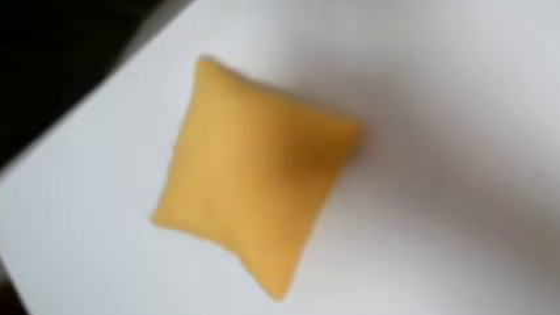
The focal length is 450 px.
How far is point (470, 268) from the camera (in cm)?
18.5
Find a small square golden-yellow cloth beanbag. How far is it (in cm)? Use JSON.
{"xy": [260, 156], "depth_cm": 20.2}
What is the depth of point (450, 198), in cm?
18.5
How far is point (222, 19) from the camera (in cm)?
21.6
